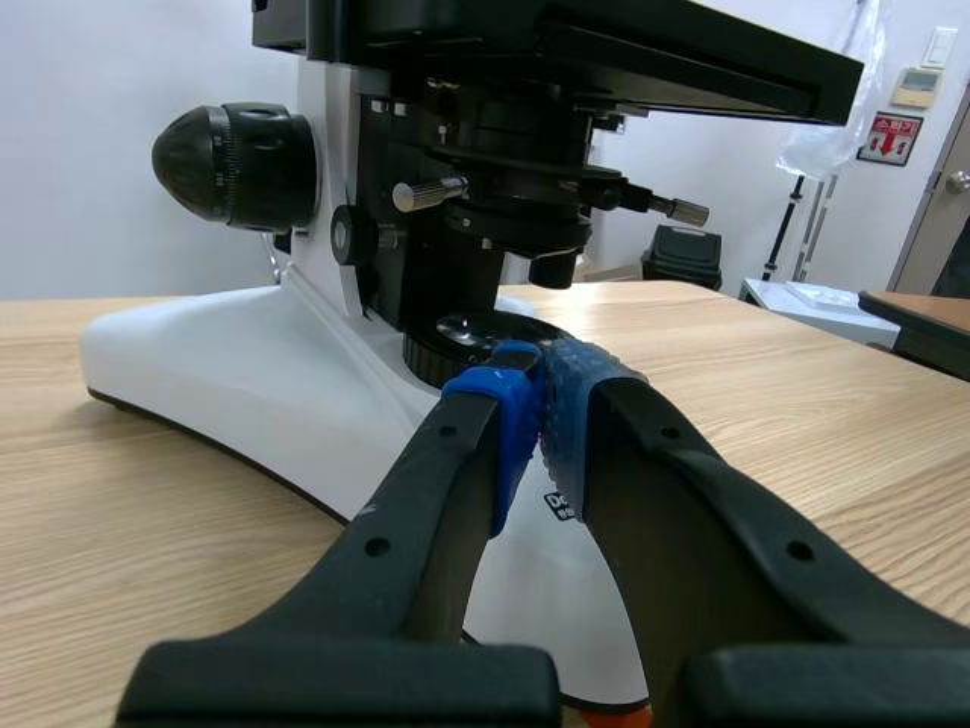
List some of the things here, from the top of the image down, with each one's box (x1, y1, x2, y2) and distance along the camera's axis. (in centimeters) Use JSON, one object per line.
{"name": "white microscope", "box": [82, 0, 861, 711], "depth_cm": 20.0}
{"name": "red sign", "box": [856, 112, 923, 165], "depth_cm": 240.2}

